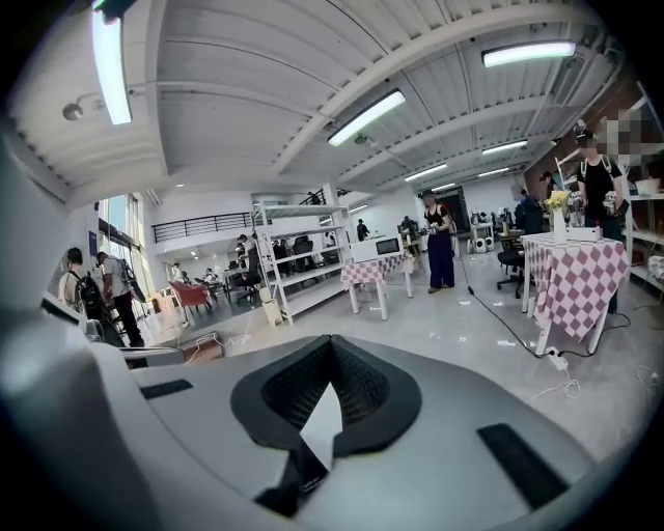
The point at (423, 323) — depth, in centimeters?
156 centimeters
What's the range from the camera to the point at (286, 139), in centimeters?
205 centimeters
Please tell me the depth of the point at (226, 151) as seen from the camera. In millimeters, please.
1850 millimeters
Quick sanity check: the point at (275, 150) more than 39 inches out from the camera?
yes
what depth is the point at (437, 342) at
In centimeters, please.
120 centimeters
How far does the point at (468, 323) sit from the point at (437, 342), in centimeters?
45 centimeters
